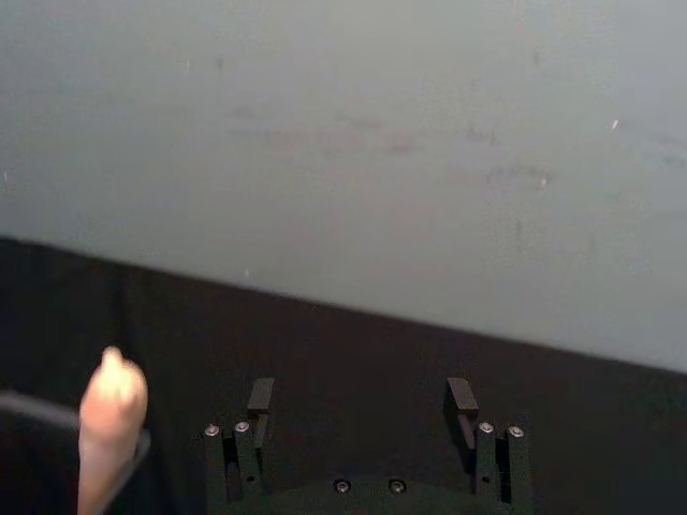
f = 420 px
1. Answer this for the image: the spot at pixel (407, 293) closer to the camera than the spot at pixel (291, 73)? (Y/N)
N
2. Please give distance of the spot at pixel (297, 281) from the spot at pixel (407, 293).
112 millimeters
3. Length of the straight line joining the spot at pixel (547, 293) and the spot at pixel (607, 307)?
53 millimeters
4. Find the distance between the spot at pixel (547, 293) and the camera.
382 millimeters
5. What is the distance between the camera and the spot at pixel (297, 281)?
437 millimeters
6. What depth would a depth sensor at the camera report for the spot at pixel (313, 170)?
378 millimeters
